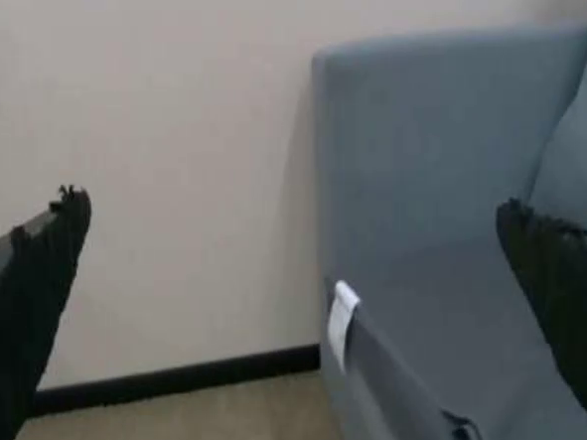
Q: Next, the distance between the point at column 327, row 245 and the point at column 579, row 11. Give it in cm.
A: 71.5cm.
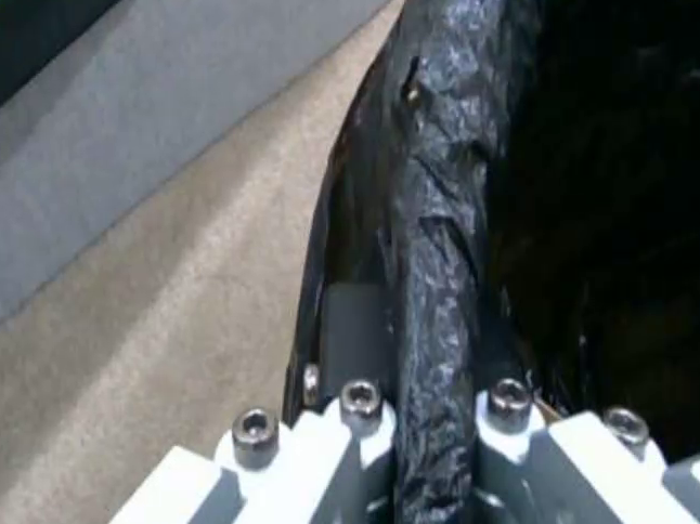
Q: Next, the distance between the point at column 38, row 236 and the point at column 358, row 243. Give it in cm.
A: 44.5cm.
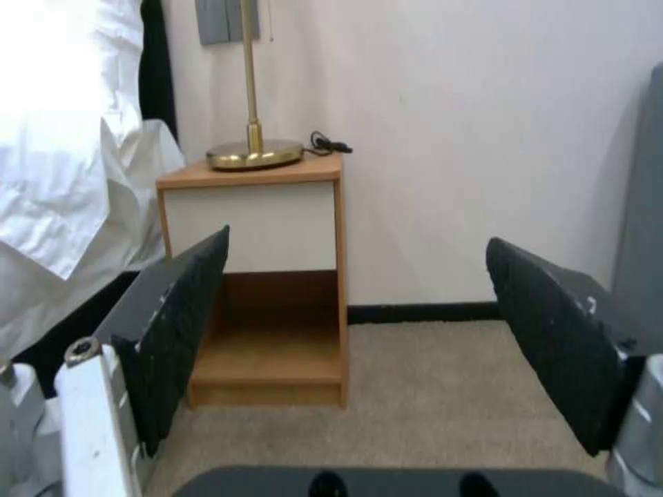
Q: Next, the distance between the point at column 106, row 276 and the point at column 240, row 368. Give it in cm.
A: 38.7cm.
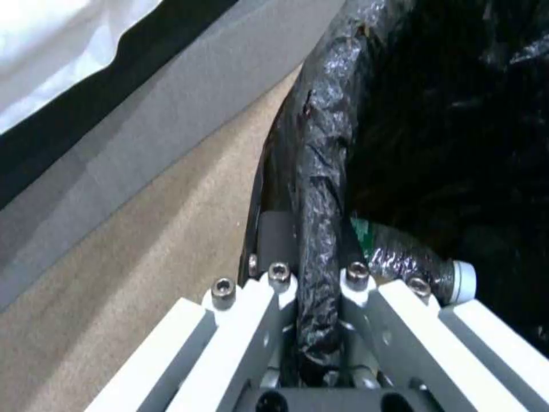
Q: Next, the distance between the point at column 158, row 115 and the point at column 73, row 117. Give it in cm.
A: 16.9cm.
